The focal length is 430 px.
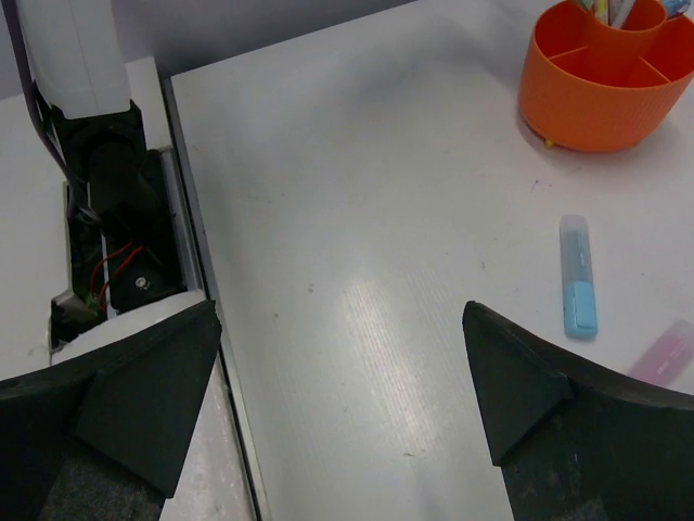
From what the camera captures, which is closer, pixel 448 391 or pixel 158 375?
pixel 158 375

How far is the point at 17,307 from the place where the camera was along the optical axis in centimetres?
41.4

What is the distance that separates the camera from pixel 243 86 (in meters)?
0.56

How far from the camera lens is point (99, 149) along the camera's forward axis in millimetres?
334

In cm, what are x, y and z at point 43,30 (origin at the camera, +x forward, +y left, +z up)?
(27.5, 20.4, 14.8)

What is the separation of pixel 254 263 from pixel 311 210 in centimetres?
8.1

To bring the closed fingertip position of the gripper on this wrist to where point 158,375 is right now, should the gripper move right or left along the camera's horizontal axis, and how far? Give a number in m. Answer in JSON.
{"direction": "left", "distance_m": 0.043}

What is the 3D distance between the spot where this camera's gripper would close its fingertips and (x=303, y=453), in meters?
0.22

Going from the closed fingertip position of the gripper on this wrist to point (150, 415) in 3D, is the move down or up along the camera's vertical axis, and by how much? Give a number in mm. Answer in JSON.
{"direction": "down", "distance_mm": 19}

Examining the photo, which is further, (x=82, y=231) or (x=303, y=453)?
(x=82, y=231)

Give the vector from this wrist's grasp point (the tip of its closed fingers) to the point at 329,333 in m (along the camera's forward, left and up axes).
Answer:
(0.222, 0.018, -0.047)

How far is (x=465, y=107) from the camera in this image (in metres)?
0.50

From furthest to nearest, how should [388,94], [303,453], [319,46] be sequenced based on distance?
1. [319,46]
2. [388,94]
3. [303,453]

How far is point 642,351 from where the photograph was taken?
339 millimetres

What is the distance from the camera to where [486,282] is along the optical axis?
1.255 feet

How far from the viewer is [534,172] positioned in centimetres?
44.2

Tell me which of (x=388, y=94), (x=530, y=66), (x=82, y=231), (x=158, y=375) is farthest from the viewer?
(x=388, y=94)

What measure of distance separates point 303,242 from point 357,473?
0.699 ft

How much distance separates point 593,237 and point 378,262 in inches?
7.99

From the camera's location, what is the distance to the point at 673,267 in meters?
0.37

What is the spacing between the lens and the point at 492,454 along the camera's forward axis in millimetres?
119

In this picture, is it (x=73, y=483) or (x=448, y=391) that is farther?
(x=448, y=391)

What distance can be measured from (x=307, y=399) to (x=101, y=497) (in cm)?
27.1

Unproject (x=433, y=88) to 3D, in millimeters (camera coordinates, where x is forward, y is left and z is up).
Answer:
(522, -94, 208)

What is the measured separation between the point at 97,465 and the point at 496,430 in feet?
0.31

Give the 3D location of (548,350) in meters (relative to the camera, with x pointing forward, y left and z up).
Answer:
(0.098, -0.044, -0.021)

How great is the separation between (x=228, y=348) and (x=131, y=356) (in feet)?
0.96
